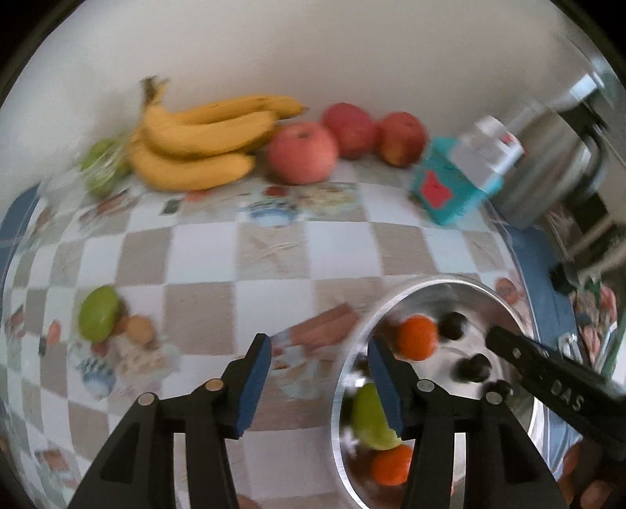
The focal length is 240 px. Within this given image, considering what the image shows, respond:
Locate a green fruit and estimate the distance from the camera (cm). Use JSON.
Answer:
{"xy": [370, 419], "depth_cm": 13.7}

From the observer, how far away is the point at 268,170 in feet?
0.847

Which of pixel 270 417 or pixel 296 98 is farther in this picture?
pixel 296 98

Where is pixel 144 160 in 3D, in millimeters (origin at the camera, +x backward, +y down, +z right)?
(-195, -129, -193)

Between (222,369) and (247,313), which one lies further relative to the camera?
(247,313)

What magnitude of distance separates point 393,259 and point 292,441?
7.27 inches

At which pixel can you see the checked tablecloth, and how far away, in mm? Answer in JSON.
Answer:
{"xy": [270, 243], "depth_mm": 213}

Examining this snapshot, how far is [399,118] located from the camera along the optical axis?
0.822 feet

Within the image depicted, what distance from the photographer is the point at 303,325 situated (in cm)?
18.7

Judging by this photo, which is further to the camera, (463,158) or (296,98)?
(296,98)

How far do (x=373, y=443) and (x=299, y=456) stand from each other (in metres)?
0.057

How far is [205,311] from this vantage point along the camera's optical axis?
0.179m

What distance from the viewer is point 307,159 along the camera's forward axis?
0.212m

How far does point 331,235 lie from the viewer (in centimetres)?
22.6

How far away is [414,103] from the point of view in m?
0.284

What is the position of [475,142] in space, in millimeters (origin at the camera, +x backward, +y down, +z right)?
(-151, -114, 136)

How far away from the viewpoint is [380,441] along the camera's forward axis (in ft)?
0.425

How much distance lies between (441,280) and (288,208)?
0.521 feet

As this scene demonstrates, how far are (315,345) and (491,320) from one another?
18.1cm

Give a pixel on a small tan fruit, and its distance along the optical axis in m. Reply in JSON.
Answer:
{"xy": [139, 330], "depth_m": 0.147}
